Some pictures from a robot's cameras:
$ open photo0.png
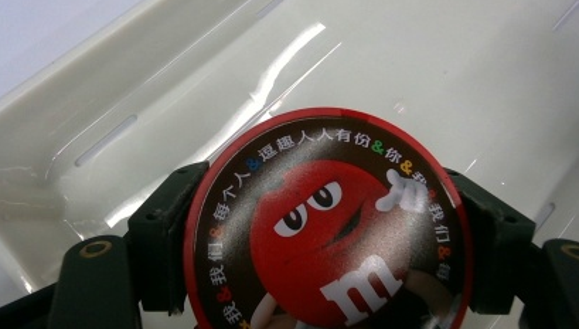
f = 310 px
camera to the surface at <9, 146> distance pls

Seen from the camera, the surface at <9, 146> lies at a depth of 11.9cm.

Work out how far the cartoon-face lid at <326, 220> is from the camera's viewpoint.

The image puts the cartoon-face lid at <326, 220> at a depth of 6.8cm.

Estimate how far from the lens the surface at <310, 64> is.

The distance from the camera to the surface at <310, 64> is 16.4cm.

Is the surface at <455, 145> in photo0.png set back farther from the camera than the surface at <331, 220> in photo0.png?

Yep

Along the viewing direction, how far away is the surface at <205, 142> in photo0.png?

The surface at <205, 142> in photo0.png sits 15.1cm from the camera.

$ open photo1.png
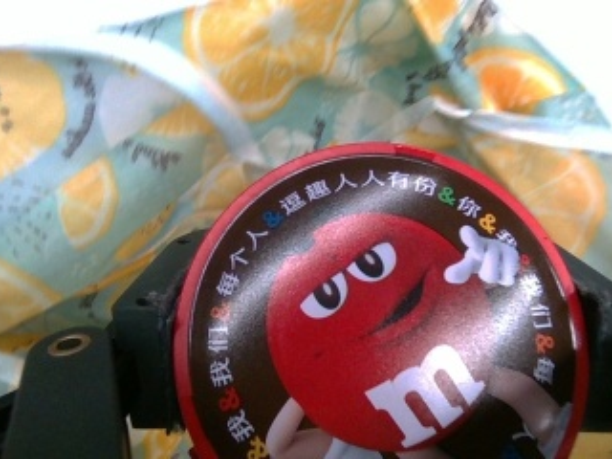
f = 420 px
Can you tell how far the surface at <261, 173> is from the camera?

The surface at <261, 173> lies at roughly 14.0cm from the camera.

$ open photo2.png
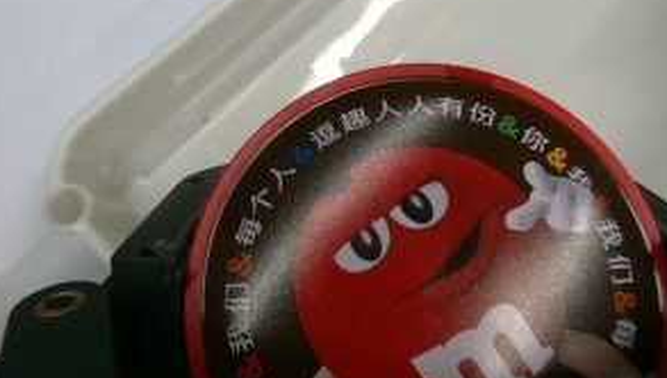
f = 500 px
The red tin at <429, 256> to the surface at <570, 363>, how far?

Straight-line distance, the red tin at <429, 256> to the surface at <570, 363>: 2.4cm.

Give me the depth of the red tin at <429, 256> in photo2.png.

In camera coordinates, the red tin at <429, 256> in photo2.png has a depth of 6.8cm.

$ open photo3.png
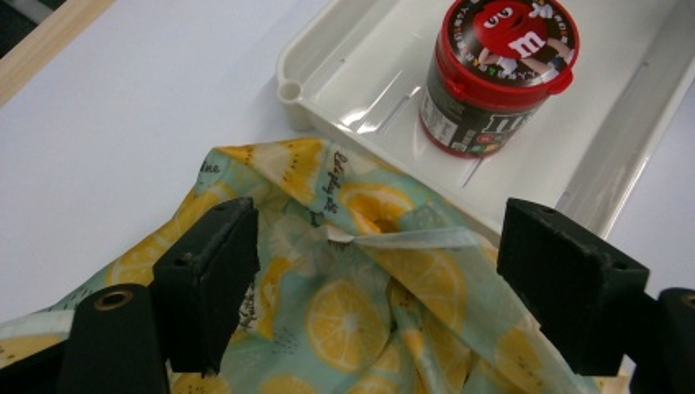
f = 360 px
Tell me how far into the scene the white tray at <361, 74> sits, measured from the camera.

The image puts the white tray at <361, 74> at a depth of 26.0cm.

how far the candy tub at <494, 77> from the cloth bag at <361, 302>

The real-world distance between the candy tub at <494, 77> and the cloth bag at <361, 302> is approximately 13.1cm.

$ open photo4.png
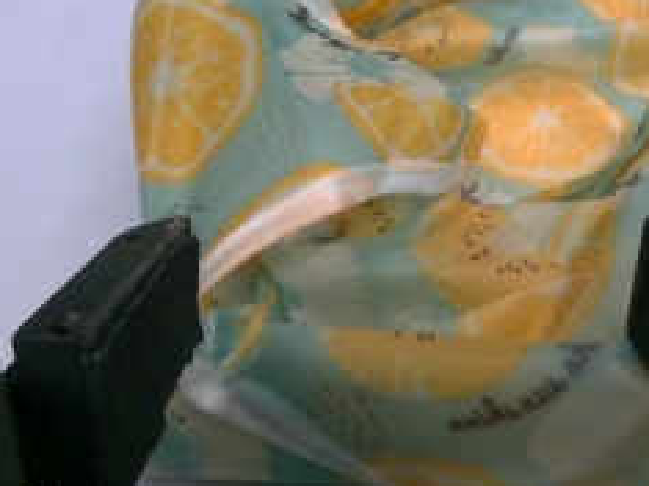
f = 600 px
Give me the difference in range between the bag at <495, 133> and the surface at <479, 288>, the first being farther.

The depth of the bag at <495, 133> exceeds that of the surface at <479, 288> by 5.9cm.

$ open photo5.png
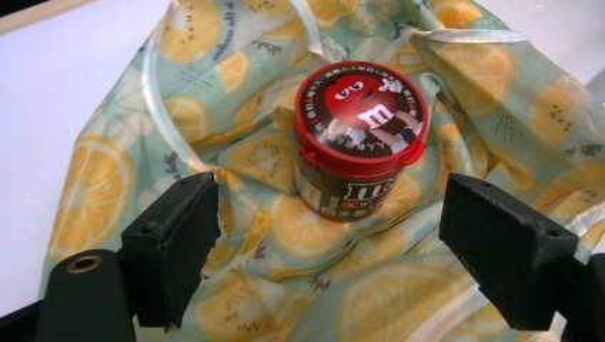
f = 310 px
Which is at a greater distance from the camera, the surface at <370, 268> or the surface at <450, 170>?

Between the surface at <370, 268> and the surface at <450, 170>, the one lying at greater depth is the surface at <450, 170>.

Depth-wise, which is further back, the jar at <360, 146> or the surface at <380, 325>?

Of the jar at <360, 146> and the surface at <380, 325>, the one with the larger depth is the jar at <360, 146>.

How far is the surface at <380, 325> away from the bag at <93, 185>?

Measured point to point, the surface at <380, 325> and the bag at <93, 185> are 13.0cm apart.

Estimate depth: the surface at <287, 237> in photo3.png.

The camera sees the surface at <287, 237> in photo3.png at a depth of 18.7cm.

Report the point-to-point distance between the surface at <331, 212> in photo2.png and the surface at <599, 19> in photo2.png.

The distance of the surface at <331, 212> in photo2.png from the surface at <599, 19> in photo2.png is about 22.0cm.

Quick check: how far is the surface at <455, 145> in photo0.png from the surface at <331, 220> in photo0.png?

The distance of the surface at <455, 145> in photo0.png from the surface at <331, 220> in photo0.png is about 12.1cm.

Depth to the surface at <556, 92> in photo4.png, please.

The estimated depth of the surface at <556, 92> in photo4.png from the camera is 19.4cm.

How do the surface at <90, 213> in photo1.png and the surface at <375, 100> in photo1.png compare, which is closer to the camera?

Weighing the surface at <90, 213> in photo1.png against the surface at <375, 100> in photo1.png for camera distance, the nearer is the surface at <90, 213> in photo1.png.

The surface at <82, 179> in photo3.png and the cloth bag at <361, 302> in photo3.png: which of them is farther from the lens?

Of the two, the surface at <82, 179> in photo3.png and the cloth bag at <361, 302> in photo3.png, the farther is the surface at <82, 179> in photo3.png.

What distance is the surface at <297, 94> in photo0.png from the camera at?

Measured from the camera, the surface at <297, 94> in photo0.png is 16.0cm away.

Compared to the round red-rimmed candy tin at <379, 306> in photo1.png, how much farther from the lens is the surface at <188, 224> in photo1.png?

Relative to the camera, the surface at <188, 224> in photo1.png is deeper than the round red-rimmed candy tin at <379, 306> in photo1.png by 8.9cm.

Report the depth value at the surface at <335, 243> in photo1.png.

Measured from the camera, the surface at <335, 243> in photo1.png is 7.0cm away.

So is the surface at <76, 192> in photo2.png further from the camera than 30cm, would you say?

Nope

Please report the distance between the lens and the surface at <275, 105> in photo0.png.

From the lens, the surface at <275, 105> in photo0.png is about 15.8cm away.

